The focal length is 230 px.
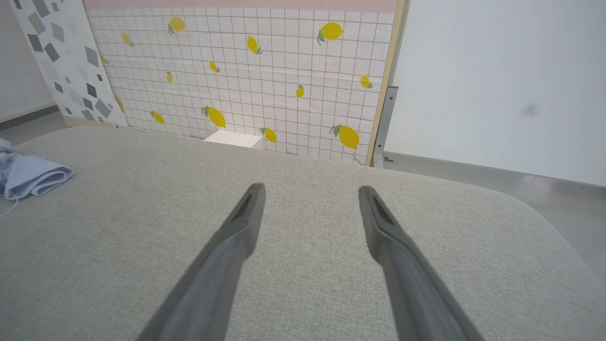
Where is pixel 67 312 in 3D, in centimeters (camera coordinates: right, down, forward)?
(-22.1, 13.4, 20.4)

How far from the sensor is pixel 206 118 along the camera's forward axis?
1075 millimetres

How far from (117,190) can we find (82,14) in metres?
1.15

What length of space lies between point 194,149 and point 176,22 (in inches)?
27.75

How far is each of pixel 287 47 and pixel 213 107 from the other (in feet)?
1.43

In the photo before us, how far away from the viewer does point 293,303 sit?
0.22 metres

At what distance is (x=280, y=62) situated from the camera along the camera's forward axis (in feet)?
2.79

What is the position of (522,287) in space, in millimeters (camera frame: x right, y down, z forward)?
(240, 129, 246)

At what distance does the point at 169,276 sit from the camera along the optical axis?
0.777ft

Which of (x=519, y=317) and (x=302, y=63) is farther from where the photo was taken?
(x=302, y=63)

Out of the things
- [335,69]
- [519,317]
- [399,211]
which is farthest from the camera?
[335,69]

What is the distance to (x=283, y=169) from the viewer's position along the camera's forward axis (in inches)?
16.54

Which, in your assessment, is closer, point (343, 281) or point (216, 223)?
point (343, 281)

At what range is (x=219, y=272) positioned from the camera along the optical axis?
0.227 ft

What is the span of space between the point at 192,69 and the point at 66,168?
73.4 centimetres

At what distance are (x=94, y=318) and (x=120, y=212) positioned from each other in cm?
13.8

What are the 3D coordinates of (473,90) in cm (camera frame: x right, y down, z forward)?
(65.6, -30.6, 89.1)

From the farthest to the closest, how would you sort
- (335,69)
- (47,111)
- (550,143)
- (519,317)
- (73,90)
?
(47,111) → (73,90) → (550,143) → (335,69) → (519,317)

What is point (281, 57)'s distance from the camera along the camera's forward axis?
840mm

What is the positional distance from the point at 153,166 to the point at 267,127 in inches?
25.21

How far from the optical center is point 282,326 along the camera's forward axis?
20.4 centimetres

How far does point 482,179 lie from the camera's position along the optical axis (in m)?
1.06

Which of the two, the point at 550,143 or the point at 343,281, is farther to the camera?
the point at 550,143
